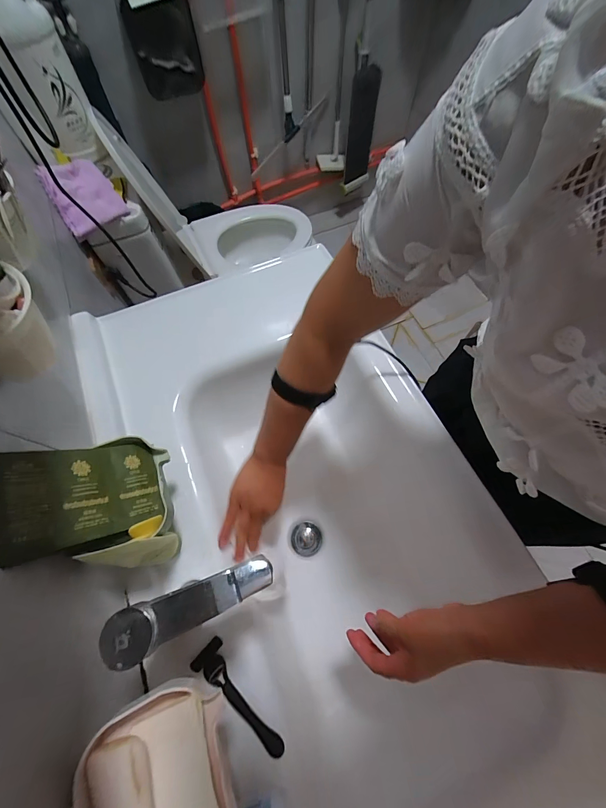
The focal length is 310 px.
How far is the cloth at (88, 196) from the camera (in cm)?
72.3
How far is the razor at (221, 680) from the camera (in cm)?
36.7
